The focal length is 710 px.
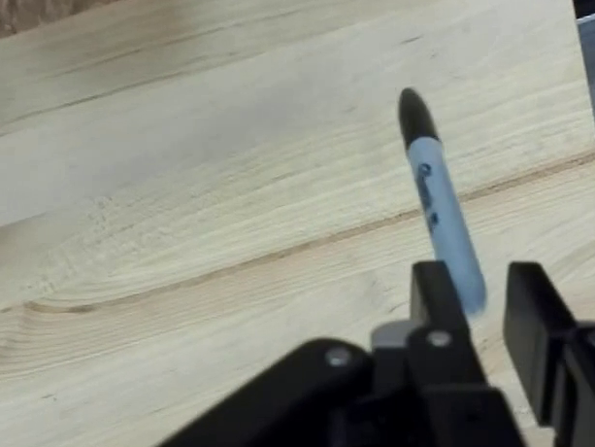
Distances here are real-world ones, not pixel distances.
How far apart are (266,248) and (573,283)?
17.2 cm

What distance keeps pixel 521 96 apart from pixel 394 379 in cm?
27.0

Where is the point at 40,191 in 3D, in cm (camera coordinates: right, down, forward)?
(-12.9, -1.6, 37.2)

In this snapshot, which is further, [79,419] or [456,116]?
[79,419]

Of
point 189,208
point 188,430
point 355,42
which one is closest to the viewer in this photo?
point 188,430

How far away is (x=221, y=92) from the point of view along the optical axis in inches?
14.07

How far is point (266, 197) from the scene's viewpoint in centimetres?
37.4

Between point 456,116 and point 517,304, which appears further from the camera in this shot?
point 456,116

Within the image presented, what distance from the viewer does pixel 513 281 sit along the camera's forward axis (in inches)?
6.35

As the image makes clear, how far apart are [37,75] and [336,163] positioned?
0.15 meters

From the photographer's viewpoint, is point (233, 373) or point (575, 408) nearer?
point (575, 408)

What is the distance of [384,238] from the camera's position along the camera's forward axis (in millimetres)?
380

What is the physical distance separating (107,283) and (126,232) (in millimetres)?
31

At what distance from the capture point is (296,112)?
36.0cm

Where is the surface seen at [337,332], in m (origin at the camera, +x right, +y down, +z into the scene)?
(0.023, 0.061, 0.397)

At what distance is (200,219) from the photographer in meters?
0.38

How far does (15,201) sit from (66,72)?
0.07 metres

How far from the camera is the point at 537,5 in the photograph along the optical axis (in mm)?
343

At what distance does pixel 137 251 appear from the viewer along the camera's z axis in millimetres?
383

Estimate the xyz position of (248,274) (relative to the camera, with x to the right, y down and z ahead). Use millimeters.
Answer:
(-26, 28, 387)

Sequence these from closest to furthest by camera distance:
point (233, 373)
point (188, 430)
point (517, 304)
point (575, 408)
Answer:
point (188, 430) < point (575, 408) < point (517, 304) < point (233, 373)

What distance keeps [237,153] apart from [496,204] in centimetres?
13.9

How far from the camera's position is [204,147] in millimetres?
366
